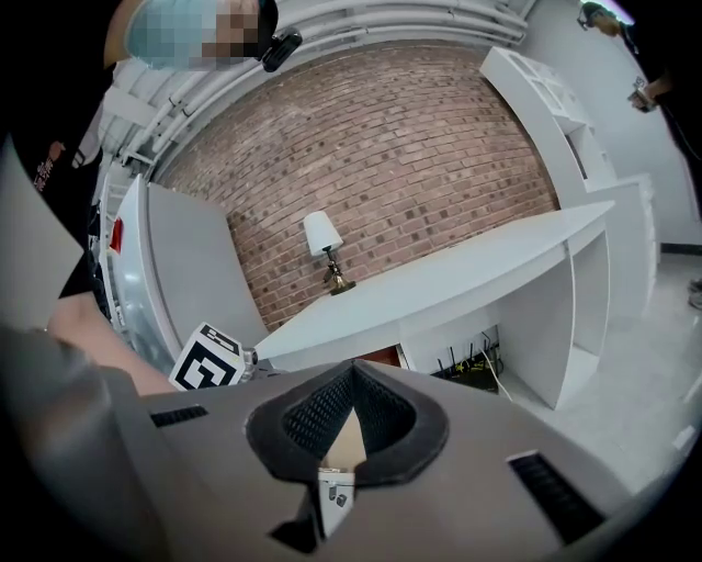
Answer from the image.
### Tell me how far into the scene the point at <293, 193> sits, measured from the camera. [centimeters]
87.2 cm.

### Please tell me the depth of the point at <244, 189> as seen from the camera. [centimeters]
90.0 cm.

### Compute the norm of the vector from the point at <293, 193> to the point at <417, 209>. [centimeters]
70.4 cm.

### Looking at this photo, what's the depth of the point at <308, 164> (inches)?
33.1 in.

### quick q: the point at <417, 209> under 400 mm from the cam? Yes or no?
No.

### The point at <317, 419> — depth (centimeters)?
6.2 cm.

